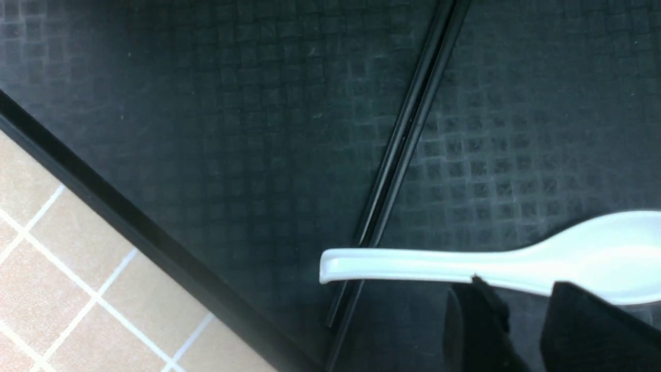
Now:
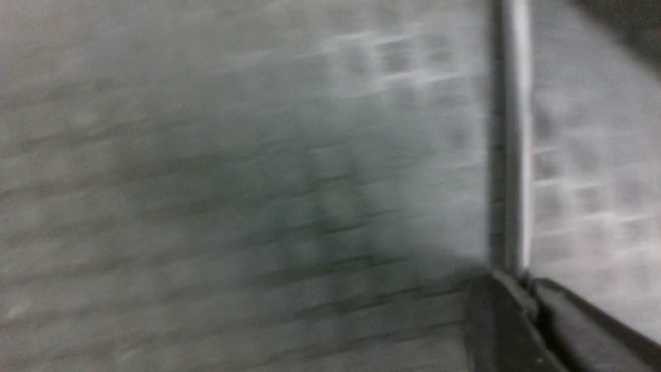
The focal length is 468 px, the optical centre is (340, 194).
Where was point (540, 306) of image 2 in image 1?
on the gripper
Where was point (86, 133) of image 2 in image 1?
out of view
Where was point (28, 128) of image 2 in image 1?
out of view
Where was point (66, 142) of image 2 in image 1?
out of view
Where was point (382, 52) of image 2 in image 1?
out of view
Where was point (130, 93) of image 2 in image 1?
out of view
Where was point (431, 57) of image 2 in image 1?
out of view
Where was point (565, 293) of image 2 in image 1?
on the gripper
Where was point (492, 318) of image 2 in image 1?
on the gripper
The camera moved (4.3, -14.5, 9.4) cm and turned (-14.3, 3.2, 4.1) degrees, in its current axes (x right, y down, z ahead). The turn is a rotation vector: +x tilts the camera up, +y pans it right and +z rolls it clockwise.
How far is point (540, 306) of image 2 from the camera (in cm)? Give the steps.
In image 1: it moves with the camera, so can't triangulate
Depth ≈ 10.3 cm
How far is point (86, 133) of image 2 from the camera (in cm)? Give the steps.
In image 1: out of view, so can't triangulate
Depth ≈ 10.7 cm
